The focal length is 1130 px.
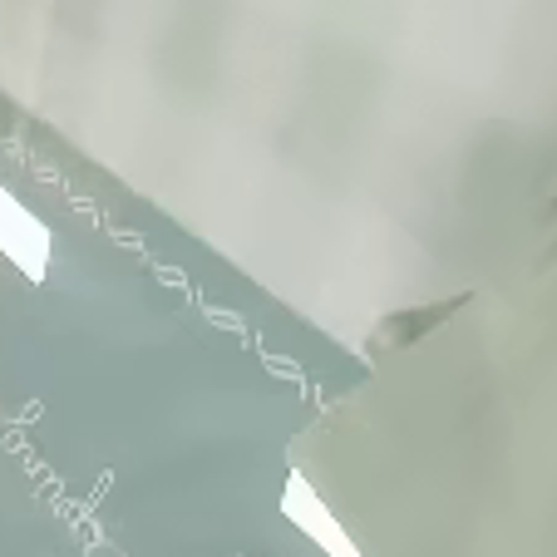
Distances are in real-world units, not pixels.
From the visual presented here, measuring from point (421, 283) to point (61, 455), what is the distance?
0.245 meters

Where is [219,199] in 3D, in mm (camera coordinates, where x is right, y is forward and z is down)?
(-20, 396, -27)

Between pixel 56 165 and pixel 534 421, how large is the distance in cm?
28.3

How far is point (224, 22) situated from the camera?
0.392m

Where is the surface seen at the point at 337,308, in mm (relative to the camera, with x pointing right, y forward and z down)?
(18, 344, 9)

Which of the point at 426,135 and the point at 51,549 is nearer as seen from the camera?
the point at 426,135

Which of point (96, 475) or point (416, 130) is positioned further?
point (96, 475)

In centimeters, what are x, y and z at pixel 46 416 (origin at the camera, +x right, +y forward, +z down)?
(-10.6, 51.3, 6.3)

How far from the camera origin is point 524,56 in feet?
0.936

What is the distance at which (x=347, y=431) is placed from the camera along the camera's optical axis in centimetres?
34.0

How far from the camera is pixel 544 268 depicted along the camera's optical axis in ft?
0.913

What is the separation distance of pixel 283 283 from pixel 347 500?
0.074 metres

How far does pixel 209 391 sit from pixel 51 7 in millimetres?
193

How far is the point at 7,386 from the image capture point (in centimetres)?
54.6

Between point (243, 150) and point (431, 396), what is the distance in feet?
0.386

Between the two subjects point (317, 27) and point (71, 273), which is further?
point (71, 273)

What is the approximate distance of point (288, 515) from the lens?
364 millimetres

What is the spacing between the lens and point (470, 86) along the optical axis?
11.80 inches

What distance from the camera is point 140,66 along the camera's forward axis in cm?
43.7

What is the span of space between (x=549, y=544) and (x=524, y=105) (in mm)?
109

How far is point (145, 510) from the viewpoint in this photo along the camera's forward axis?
17.39 inches
